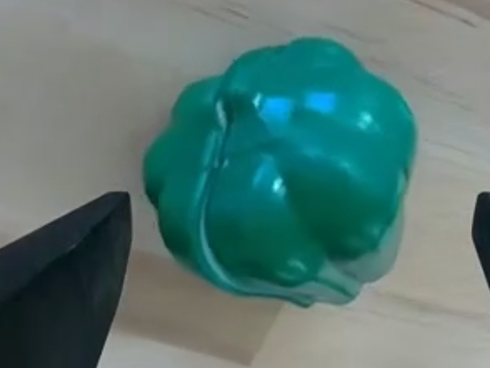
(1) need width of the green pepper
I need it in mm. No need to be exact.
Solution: 46 mm
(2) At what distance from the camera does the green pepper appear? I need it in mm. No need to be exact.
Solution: 87 mm
